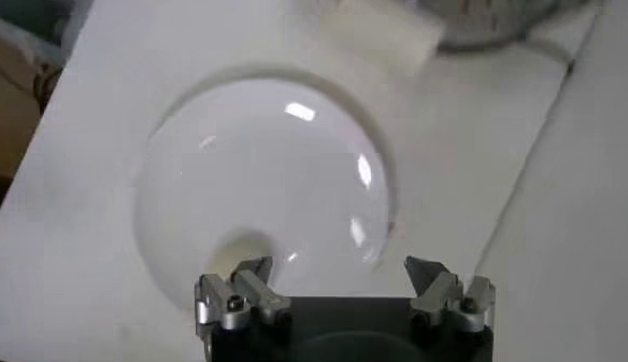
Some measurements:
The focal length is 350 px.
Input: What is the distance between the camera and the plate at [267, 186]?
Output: Approximately 44.8 cm.
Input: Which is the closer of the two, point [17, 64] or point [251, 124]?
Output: Point [251, 124].
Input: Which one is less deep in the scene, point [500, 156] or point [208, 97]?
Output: Point [208, 97].
